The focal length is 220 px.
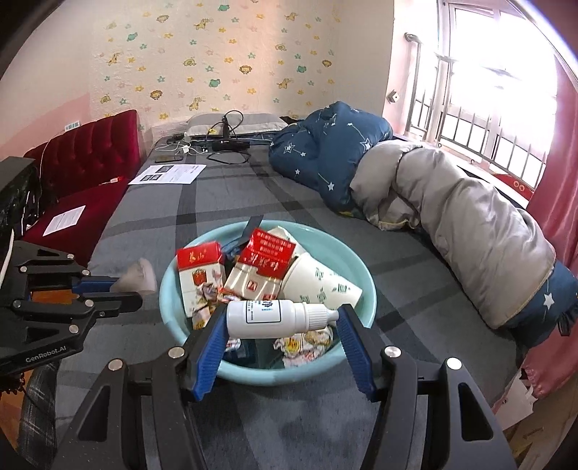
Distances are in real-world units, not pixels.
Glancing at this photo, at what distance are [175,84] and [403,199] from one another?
1.80 metres

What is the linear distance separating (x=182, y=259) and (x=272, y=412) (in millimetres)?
222

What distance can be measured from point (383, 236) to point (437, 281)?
0.19 m

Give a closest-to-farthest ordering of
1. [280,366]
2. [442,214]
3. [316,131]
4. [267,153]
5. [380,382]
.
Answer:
[380,382] < [280,366] < [442,214] < [316,131] < [267,153]

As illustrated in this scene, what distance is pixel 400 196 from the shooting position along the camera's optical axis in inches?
21.89

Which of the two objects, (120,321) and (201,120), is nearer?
(120,321)

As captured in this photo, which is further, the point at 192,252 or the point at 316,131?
the point at 316,131

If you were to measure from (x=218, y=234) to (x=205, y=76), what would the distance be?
1719 mm

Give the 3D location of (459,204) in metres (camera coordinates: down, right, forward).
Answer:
(-0.102, 0.391, 0.397)

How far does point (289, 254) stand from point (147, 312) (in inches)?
8.98

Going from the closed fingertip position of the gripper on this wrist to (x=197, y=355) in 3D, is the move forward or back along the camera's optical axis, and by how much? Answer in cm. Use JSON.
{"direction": "back", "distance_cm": 5.7}

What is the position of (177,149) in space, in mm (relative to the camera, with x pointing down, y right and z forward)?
(-588, -656, 1099)

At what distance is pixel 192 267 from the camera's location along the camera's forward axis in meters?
0.26

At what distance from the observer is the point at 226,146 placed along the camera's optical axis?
1146 millimetres

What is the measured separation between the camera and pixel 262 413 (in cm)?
21.1

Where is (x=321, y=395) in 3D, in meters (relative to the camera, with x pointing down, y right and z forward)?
(0.192, 0.042, 0.245)

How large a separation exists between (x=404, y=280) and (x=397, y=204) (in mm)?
240

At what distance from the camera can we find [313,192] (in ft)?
2.50

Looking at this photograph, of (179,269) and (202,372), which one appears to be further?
(179,269)

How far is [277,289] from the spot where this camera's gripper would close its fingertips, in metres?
0.12

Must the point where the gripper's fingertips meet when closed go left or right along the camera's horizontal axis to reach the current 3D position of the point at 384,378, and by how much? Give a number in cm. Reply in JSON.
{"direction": "right", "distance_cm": 3.2}

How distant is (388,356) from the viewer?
0.230 feet

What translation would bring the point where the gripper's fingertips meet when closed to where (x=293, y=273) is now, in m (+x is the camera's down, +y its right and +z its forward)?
(-0.008, 0.003, 0.134)

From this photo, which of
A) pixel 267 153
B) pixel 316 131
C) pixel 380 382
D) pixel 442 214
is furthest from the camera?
pixel 267 153

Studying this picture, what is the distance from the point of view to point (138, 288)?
115 millimetres

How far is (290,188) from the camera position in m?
0.77

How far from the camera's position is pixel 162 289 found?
23.8 centimetres
